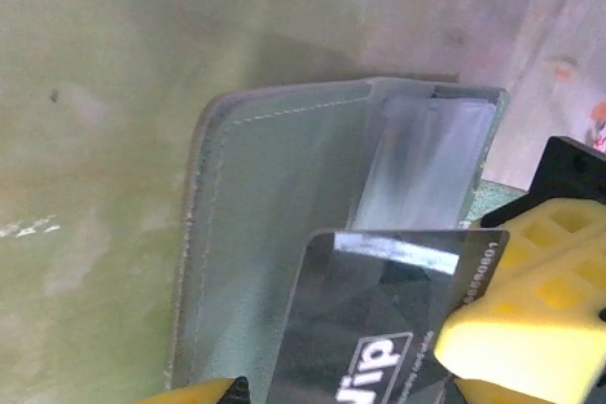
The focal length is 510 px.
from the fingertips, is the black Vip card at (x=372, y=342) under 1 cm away no
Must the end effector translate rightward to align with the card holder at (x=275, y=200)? no
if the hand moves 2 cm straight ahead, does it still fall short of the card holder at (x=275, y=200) yes
